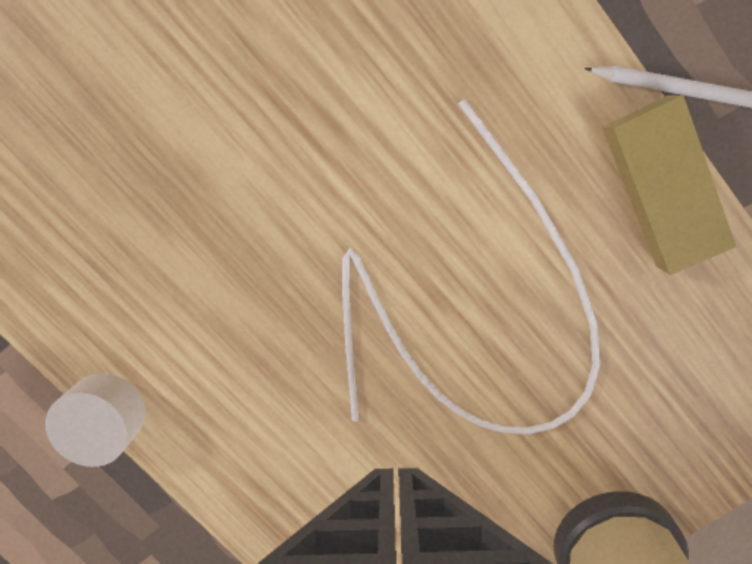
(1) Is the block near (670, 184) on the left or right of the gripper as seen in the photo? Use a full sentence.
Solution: Relative to the gripper, the block near (670, 184) is on the right.
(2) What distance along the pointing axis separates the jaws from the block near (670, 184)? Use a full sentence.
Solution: The remaining forward travel before the fingers are even with the block near (670, 184) is 27.3 cm.
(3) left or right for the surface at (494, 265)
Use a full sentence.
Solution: In this image, the surface at (494, 265) sits on the gripper's right.
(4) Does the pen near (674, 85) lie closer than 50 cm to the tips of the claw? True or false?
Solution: true
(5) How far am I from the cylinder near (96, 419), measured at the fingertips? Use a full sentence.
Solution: From the end effector fingertips to the cylinder near (96, 419) it is 36.3 cm.
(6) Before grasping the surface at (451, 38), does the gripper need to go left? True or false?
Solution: false
